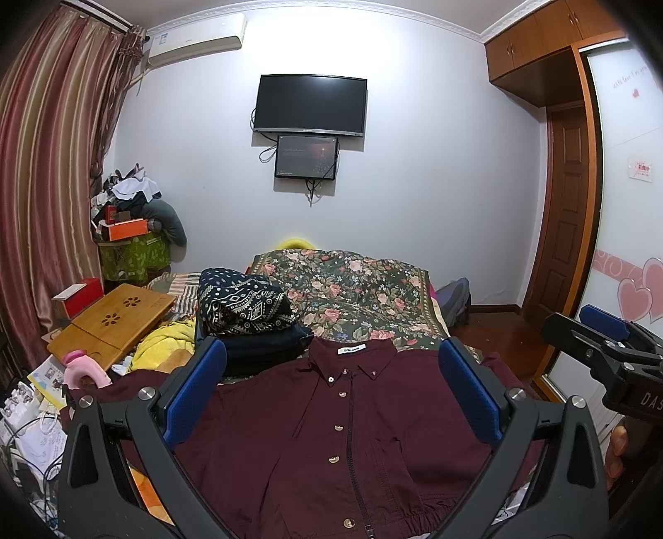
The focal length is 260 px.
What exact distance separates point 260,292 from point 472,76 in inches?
88.02

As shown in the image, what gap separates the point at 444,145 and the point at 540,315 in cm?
164.1

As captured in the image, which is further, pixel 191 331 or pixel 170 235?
pixel 170 235

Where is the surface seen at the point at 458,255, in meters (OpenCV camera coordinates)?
(1.000, -0.102, 1.845)

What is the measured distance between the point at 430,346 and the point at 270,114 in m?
1.62

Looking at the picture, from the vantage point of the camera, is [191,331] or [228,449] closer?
[228,449]

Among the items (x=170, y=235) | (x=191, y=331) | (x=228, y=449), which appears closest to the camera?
(x=228, y=449)

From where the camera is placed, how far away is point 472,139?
1.56 metres

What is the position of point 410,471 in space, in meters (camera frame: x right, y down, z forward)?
(0.088, 0.229, 0.209)

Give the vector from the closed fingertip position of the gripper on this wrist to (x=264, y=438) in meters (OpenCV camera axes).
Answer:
(-0.101, 0.217, 0.176)

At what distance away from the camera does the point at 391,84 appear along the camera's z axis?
1.43 m

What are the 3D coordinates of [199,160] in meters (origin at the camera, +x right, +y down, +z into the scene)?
(-0.957, -0.776, 1.533)

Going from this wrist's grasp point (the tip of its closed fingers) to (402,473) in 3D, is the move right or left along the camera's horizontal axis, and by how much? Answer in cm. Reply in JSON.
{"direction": "right", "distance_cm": 7.7}

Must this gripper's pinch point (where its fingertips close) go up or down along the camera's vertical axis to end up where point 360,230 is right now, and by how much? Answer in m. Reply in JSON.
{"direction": "up", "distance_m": 0.296}

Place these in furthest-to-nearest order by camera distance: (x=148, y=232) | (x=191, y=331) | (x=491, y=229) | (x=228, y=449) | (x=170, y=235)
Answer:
(x=491, y=229) > (x=170, y=235) > (x=148, y=232) > (x=191, y=331) > (x=228, y=449)

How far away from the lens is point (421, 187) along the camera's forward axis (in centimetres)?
167.6

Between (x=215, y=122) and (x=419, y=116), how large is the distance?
4.791ft

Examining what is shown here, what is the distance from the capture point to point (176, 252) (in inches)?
67.80

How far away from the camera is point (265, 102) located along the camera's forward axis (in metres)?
1.39

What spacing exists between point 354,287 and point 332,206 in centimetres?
89.2

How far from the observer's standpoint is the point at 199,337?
47.2cm

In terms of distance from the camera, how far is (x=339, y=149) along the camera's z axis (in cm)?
158.1

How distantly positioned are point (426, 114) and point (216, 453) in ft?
6.70

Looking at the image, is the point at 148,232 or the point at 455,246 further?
the point at 455,246

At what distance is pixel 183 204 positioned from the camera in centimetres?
161.7

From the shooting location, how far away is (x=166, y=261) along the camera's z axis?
1614 millimetres

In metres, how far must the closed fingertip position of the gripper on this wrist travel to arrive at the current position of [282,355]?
0.46
